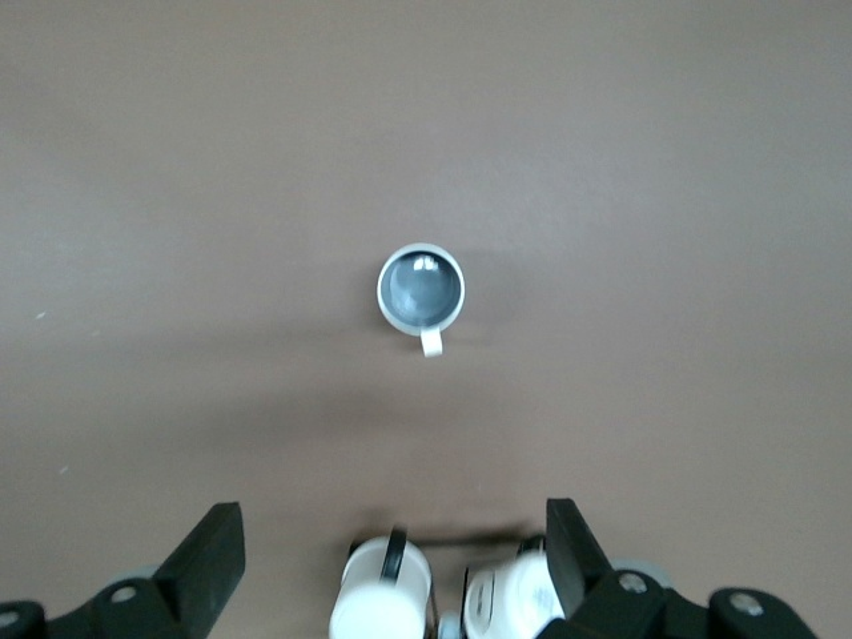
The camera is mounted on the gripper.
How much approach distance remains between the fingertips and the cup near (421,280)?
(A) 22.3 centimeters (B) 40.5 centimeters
(B) 40.5 centimeters
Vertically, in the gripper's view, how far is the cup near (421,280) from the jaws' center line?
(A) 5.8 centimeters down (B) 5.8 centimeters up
(B) 5.8 centimeters up
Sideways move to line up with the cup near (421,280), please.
0.6 centimeters to the right
